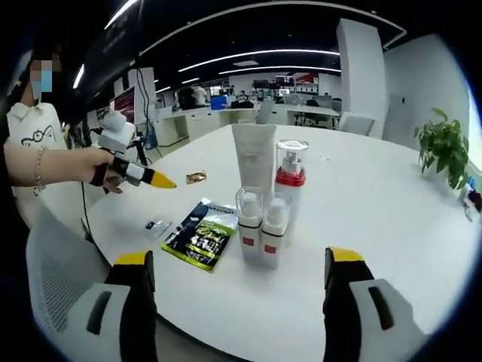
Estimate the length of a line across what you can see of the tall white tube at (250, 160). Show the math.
Real span ≈ 4.9 cm
Endpoints: (237, 160), (272, 161)
Apparent span = sqrt((272 - 237)^2 + (161 - 160)^2) = 35 px
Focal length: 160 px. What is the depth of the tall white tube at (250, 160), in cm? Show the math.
Depth = focal length * real span / apparent span = 160 * 4.9 / 35 = 22.4 cm
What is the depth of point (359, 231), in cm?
23.7
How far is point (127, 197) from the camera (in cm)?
42.2
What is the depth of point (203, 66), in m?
4.57
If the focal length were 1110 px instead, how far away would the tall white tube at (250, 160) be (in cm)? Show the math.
Depth = focal length * real span / apparent span = 1110 * 4.9 / 35 = 155.4 cm
